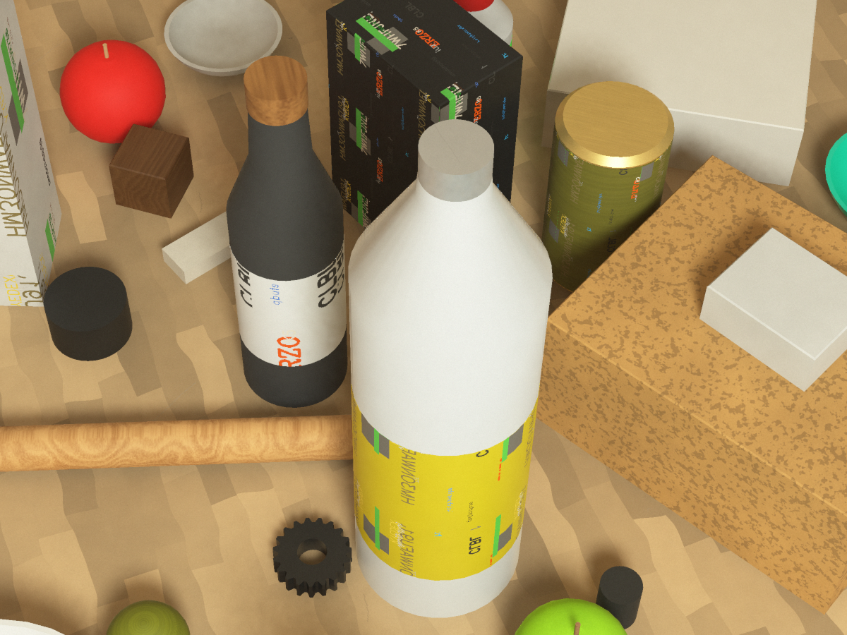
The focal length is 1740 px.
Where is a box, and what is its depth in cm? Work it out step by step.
Location: (781, 307)
Endpoints: (751, 354), (818, 258)
Apparent size = √((818 - 751)² + (354 - 258)²) = 117 px
Actual size ≈ 6.2 cm
Distance = focal length × actual size / apparent size = 1740 × 6.2 / 117 = 92.2 cm
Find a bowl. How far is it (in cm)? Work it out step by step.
Location: (222, 34)
Endpoints: (164, 38), (280, 38)
Apparent size = 280 - 164 = 116 px
Actual size ≈ 7.6 cm
Distance = focal length × actual size / apparent size = 1740 × 7.6 / 116 = 114.0 cm
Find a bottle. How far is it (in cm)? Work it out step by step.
Location: (286, 246)
Endpoints: (229, 234), (343, 229)
Apparent size = √((343 - 229)² + (234 - 229)²) = 114 px
Actual size ≈ 5.8 cm
Distance = focal length × actual size / apparent size = 1740 × 5.8 / 114 = 88.5 cm
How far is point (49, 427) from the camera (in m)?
0.946
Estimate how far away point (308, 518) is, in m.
0.927
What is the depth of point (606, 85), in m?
0.974
